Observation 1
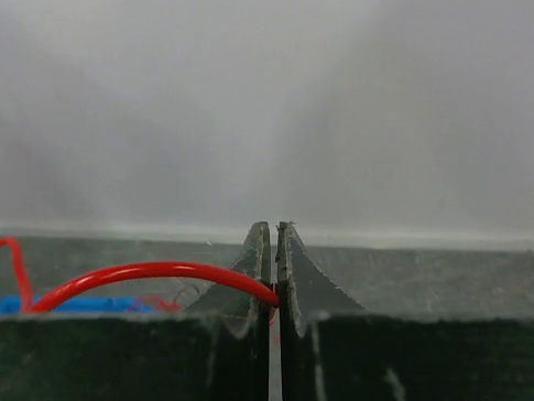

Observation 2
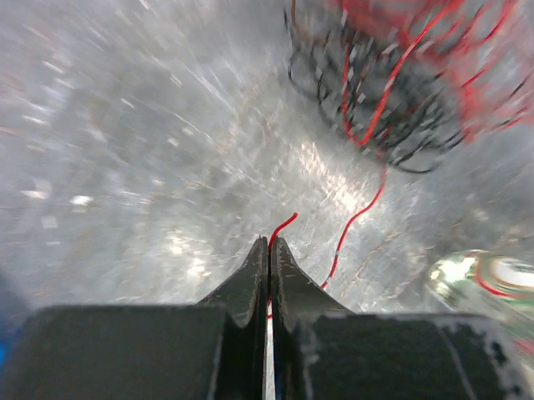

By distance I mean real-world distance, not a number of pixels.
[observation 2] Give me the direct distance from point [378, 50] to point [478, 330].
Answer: 197 mm
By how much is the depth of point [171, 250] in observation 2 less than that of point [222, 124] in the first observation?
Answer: 441 mm
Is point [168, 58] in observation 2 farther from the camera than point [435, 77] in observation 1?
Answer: no
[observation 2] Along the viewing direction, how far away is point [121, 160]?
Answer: 199 mm
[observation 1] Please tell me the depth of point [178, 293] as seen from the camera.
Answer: 730 mm
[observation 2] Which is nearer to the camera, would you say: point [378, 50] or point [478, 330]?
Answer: point [478, 330]
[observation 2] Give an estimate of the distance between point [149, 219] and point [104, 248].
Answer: 32 mm
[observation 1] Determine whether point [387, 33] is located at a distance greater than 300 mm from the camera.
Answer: yes
